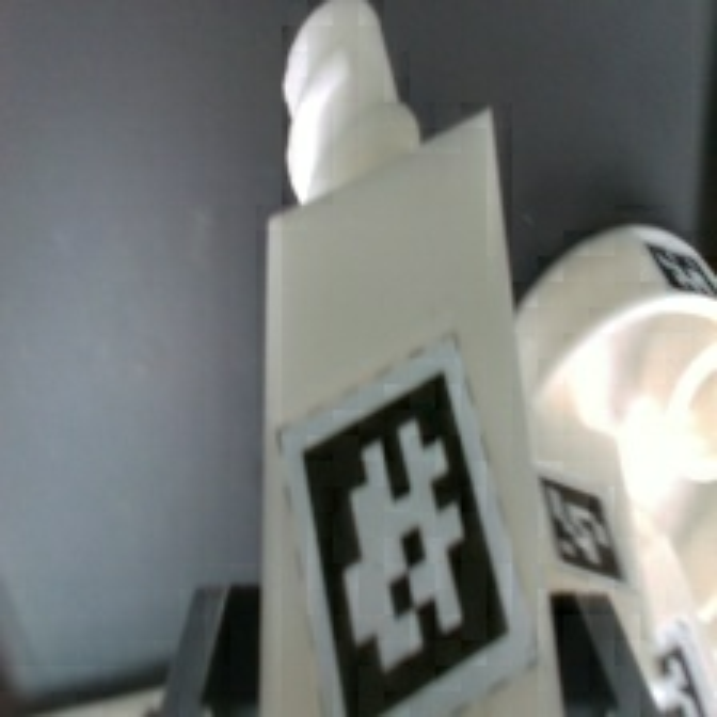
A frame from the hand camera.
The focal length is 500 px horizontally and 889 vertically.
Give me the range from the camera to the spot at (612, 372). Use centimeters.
19.8 centimeters
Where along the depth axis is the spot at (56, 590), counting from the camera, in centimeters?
24.2 centimeters
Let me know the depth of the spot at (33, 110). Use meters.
0.173 meters
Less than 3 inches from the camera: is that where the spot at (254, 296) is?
no
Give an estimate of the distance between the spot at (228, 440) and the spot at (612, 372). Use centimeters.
15.7 centimeters
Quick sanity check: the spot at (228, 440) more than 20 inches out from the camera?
no
